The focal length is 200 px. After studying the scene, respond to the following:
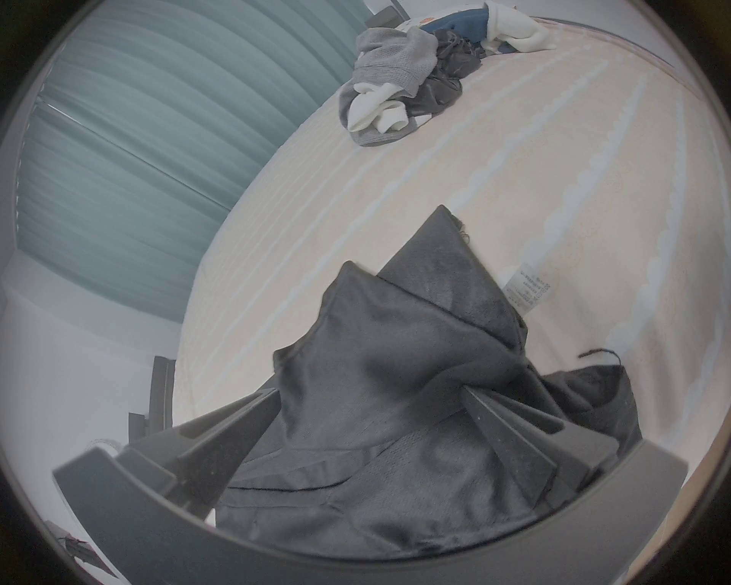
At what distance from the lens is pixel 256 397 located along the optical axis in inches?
2.90

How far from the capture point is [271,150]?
109.4cm

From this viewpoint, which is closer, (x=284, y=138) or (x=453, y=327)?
(x=453, y=327)

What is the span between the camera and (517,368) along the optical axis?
0.260ft

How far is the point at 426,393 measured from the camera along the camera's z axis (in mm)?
103

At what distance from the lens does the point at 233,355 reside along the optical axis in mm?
301

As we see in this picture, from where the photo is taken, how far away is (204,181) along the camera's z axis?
3.372ft

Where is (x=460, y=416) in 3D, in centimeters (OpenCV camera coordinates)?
(5.3, 6.8, 9.2)

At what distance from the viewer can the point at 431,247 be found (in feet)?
0.413

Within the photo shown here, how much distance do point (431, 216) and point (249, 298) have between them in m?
0.327

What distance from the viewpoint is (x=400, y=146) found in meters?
0.224

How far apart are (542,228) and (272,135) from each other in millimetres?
1553

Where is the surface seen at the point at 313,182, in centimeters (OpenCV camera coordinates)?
(-9.8, -20.8, 33.6)

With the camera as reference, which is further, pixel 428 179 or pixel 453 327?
pixel 428 179

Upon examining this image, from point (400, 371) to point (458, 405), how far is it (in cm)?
4.2

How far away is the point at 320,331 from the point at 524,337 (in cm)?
15.8

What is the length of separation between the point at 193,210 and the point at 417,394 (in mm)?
1806

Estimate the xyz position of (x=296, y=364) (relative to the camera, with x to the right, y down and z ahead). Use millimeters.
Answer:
(-64, 66, 173)

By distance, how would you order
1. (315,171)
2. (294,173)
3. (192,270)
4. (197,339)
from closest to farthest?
(315,171) → (294,173) → (197,339) → (192,270)

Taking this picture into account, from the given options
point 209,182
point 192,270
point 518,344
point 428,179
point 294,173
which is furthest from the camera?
point 192,270

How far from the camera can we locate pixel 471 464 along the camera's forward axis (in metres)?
0.074

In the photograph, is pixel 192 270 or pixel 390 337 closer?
pixel 390 337

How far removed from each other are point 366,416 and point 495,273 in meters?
0.129
